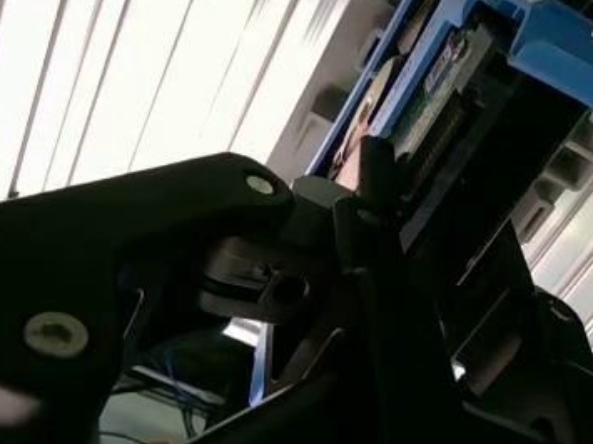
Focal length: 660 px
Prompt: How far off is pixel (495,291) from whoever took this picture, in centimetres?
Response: 12.9

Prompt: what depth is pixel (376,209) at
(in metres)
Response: 0.119

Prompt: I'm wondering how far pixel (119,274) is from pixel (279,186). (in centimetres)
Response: 3.5

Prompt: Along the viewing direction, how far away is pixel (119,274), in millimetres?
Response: 88

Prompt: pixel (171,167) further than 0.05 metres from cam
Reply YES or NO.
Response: YES

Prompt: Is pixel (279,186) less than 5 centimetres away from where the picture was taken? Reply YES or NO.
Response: NO

